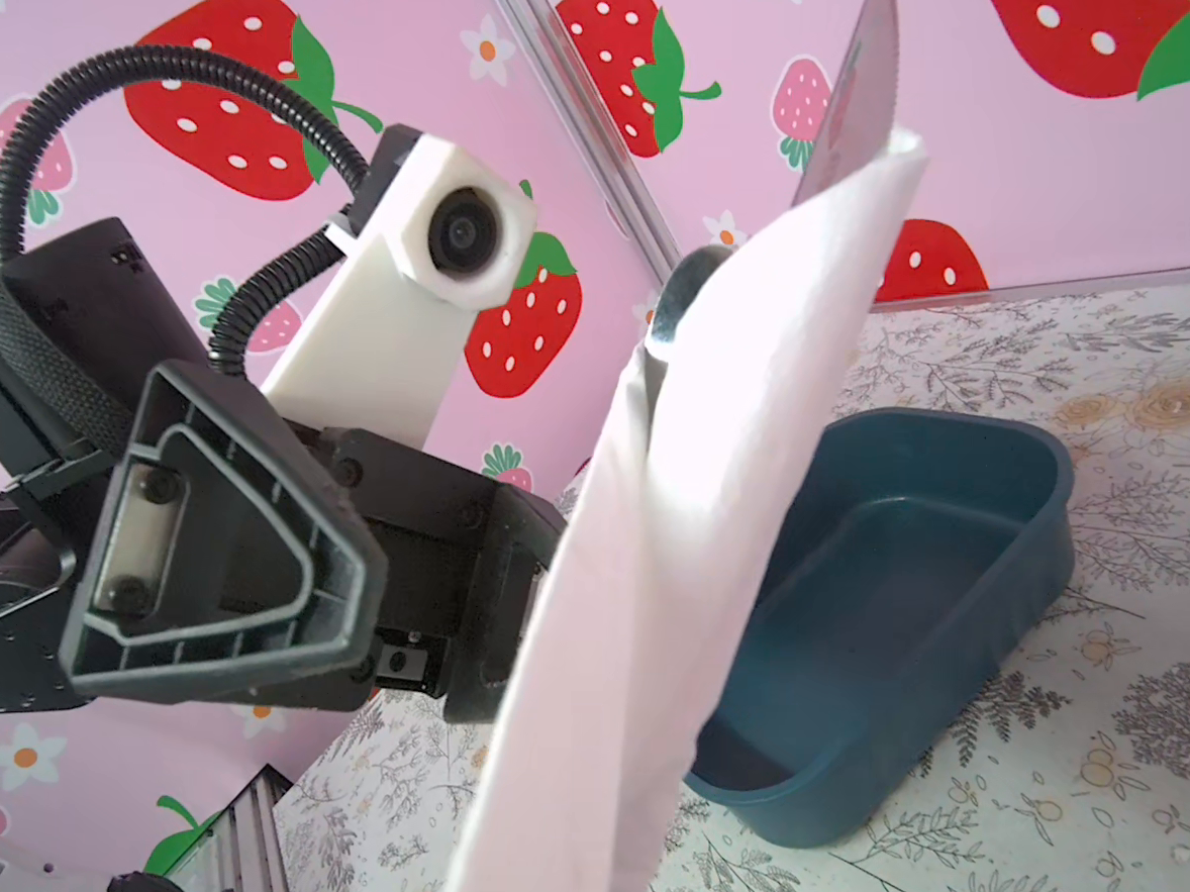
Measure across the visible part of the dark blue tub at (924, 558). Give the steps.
True span ≈ 23.7 cm
Opposite edges: (790, 846), (986, 418)
Span in the image = √((986 − 790)² + (846 − 418)²) = 471 px
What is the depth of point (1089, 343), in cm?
45.2
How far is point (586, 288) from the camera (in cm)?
82.9
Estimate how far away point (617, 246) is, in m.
0.84
